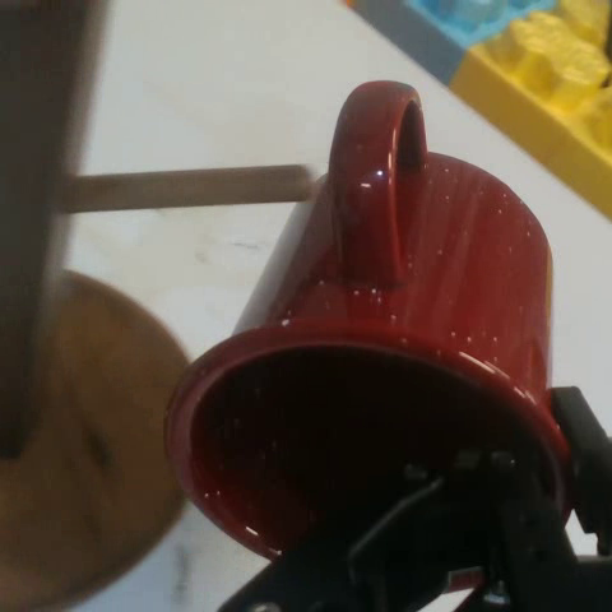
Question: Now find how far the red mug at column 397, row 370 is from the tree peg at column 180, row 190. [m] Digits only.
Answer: 0.075

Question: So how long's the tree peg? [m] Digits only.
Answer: 0.060

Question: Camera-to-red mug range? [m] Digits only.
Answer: 0.215

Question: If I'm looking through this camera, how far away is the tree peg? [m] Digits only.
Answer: 0.199

